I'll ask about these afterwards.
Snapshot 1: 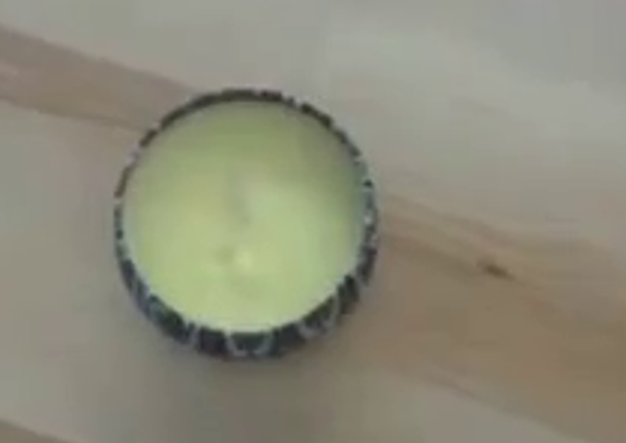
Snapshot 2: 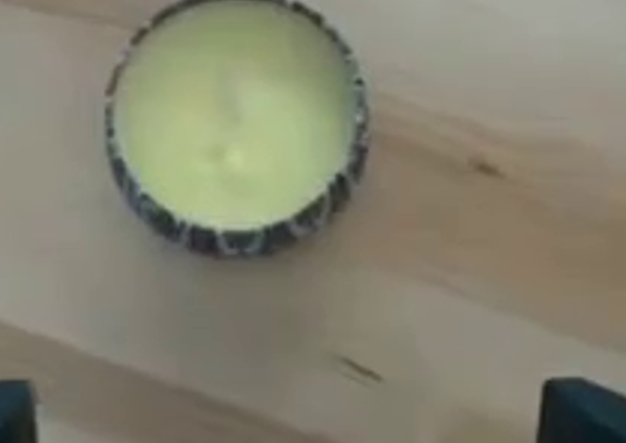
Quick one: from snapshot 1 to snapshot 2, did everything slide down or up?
Up
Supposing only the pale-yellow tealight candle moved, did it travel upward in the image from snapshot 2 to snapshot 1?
No
